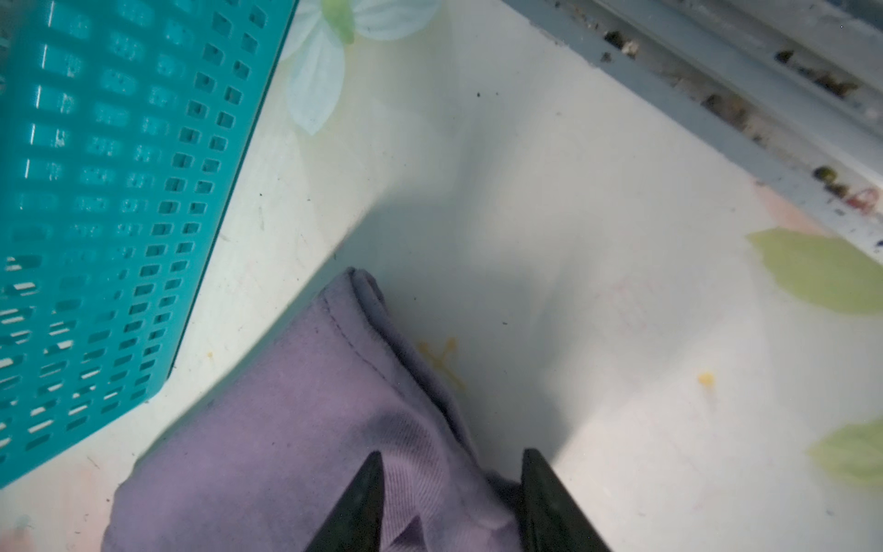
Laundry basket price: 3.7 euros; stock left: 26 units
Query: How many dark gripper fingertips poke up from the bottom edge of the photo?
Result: There are two dark gripper fingertips.
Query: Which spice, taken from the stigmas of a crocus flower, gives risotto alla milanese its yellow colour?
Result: Saffron
Query: gripper pushed 0.06 m where it points... still short of the spot @ x=311, y=406? (yes/no)
Result: no
Query: How far forward is the spot @ x=95, y=192, measured from the fingertips along where the gripper points, in m? Round it.
Result: 0.05
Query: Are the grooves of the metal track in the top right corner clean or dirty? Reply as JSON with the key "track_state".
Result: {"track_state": "dirty"}
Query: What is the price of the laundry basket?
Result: 3.7 euros
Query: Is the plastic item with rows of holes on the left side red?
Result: No, it is teal.
